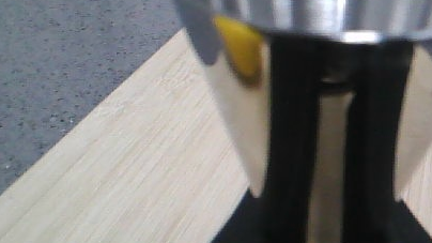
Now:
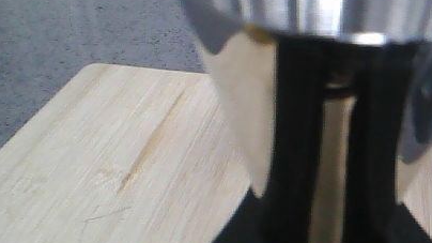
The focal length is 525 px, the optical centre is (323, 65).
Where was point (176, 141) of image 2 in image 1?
hidden
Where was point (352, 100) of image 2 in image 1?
moved
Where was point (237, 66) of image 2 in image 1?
moved
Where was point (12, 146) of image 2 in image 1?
[158, 51]
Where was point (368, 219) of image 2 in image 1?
on the gripper
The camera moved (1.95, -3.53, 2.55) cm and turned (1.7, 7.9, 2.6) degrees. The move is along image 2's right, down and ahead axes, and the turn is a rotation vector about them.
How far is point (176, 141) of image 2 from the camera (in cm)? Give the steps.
Match in image 1: hidden, so can't triangulate
Estimated depth ≈ 28.6 cm
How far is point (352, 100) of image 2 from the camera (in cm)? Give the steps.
Match in image 1: it moved, so can't triangulate
Estimated depth ≈ 5.7 cm
